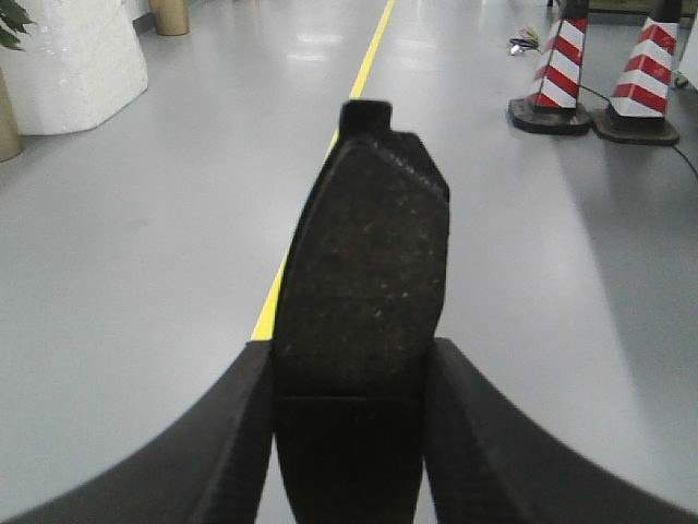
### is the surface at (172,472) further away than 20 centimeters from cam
no

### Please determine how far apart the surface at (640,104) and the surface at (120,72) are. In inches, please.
~102.4 inches

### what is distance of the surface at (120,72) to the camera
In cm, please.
~283.2 centimeters

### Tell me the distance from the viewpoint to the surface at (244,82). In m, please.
~3.202 meters

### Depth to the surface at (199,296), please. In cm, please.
~167.1 centimeters

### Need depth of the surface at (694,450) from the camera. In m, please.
~1.270 meters

